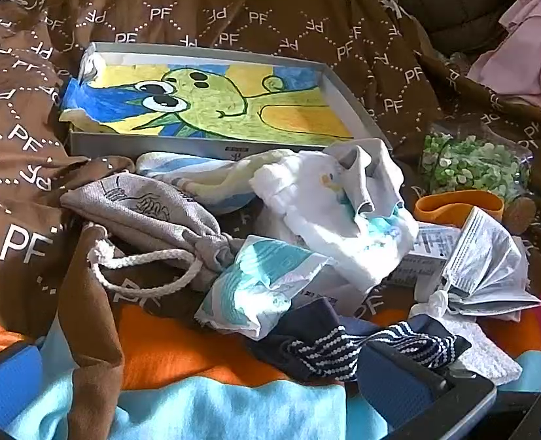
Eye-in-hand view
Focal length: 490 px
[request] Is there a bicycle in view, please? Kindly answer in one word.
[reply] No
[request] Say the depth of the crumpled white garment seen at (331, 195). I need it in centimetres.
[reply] 37.9
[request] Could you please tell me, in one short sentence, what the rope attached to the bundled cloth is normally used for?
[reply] A rope is normally used for tying, fastening or pulling things.
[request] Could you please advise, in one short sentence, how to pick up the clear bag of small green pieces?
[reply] Grip the bag gently by its loose plastic and keep it upright so the green pieces don't spill.
